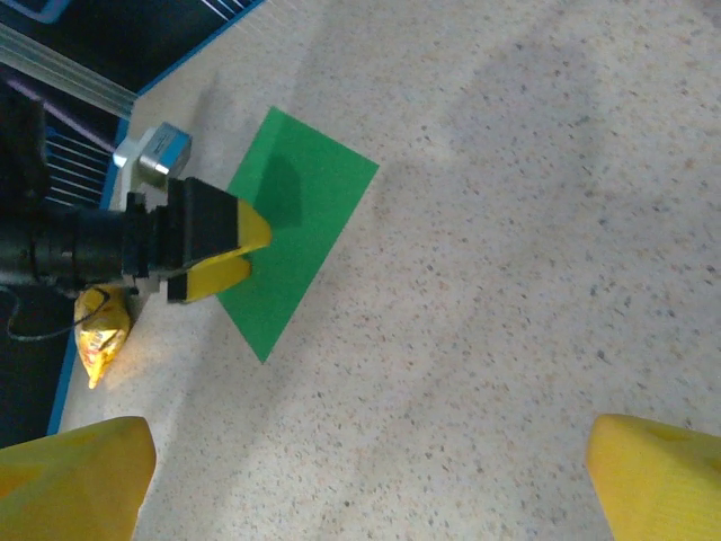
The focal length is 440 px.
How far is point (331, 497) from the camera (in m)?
0.293
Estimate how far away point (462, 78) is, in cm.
30.3
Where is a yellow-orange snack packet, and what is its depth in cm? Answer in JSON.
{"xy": [101, 331], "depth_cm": 49.6}
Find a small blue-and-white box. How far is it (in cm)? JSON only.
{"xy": [152, 152], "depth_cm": 33.2}
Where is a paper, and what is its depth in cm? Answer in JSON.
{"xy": [303, 221], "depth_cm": 37.9}
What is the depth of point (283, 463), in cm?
32.9
